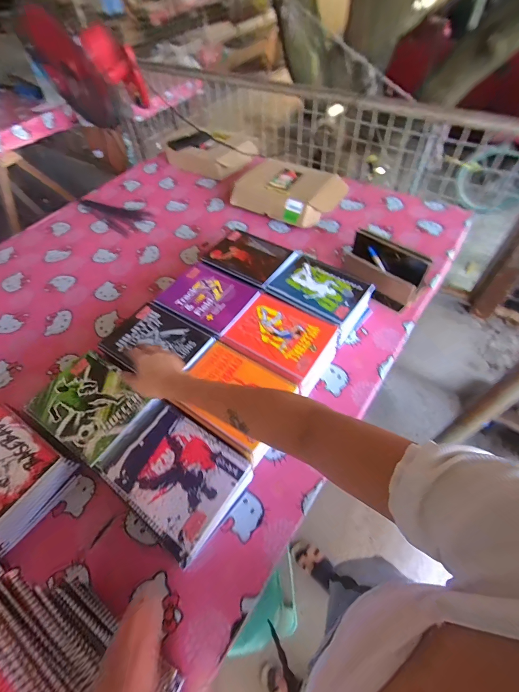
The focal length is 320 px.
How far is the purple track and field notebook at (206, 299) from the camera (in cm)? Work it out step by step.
Opposite edges: (154, 301), (257, 290)
True size ~ 23.9 cm
Apparent size = sqrt((257 - 154)**2 + (301 - 290)**2) = 104 px
Depth = focal length * true size / apparent size = 320 * 23.9 / 104 = 73.5 cm
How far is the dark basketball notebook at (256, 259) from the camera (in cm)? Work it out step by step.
Opposite edges: (202, 260), (297, 254)
True size ~ 24.0 cm
Apparent size = sqrt((297 - 202)**2 + (260 - 254)**2) = 95 px
Depth = focal length * true size / apparent size = 320 * 24.0 / 95 = 80.8 cm
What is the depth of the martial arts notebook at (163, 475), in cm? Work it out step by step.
Opposite edges: (132, 427), (221, 523)
True size ~ 21.5 cm
Apparent size = sqrt((221 - 132)**2 + (523 - 427)**2) = 131 px
Depth = focal length * true size / apparent size = 320 * 21.5 / 131 = 52.5 cm
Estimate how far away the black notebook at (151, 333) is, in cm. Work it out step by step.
Opposite edges: (100, 342), (214, 341)
True size ~ 24.3 cm
Apparent size = sqrt((214 - 100)**2 + (342 - 341)**2) = 114 px
Depth = focal length * true size / apparent size = 320 * 24.3 / 114 = 68.2 cm
